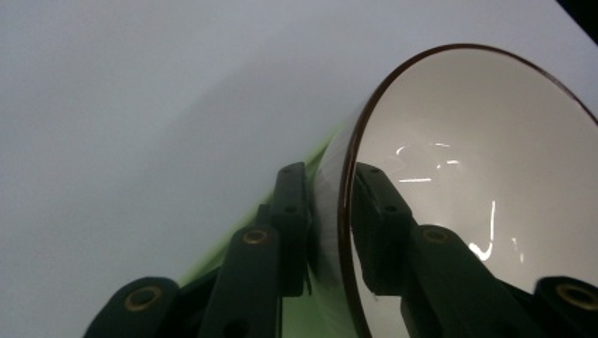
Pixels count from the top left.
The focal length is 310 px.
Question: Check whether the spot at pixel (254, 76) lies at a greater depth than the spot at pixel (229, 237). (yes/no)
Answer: yes

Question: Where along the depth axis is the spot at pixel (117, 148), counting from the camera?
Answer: 10.8 centimetres

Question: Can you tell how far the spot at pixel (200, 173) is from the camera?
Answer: 11.7 centimetres

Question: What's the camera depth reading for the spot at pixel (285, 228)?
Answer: 6.9 centimetres

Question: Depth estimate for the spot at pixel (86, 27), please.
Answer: 11.4 centimetres

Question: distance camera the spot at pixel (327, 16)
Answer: 15.9 centimetres

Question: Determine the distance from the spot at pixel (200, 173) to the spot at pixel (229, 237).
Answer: 2.6 centimetres

